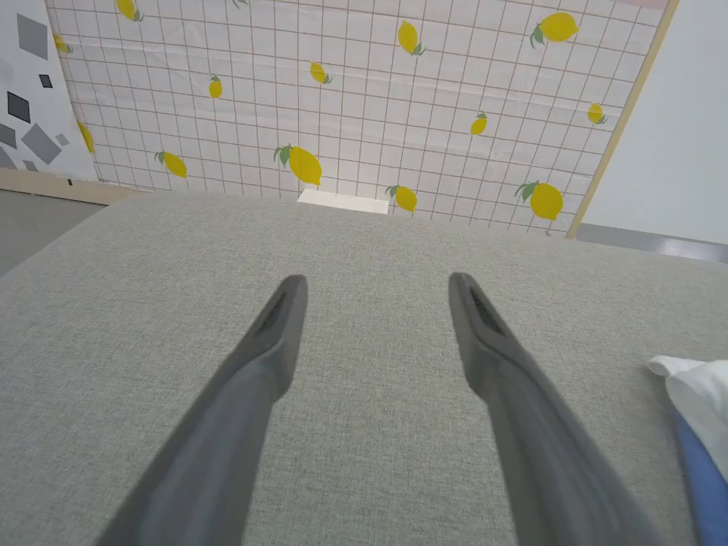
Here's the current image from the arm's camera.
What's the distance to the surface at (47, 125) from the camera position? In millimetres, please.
about 932mm

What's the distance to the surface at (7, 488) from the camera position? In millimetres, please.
about 169mm

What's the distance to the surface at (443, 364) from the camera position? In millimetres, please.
about 247mm

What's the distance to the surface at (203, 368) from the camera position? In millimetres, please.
about 233mm

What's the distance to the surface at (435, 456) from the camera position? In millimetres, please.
about 198mm

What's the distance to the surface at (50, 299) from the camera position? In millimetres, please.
about 277mm

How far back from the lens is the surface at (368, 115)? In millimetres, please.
about 835mm

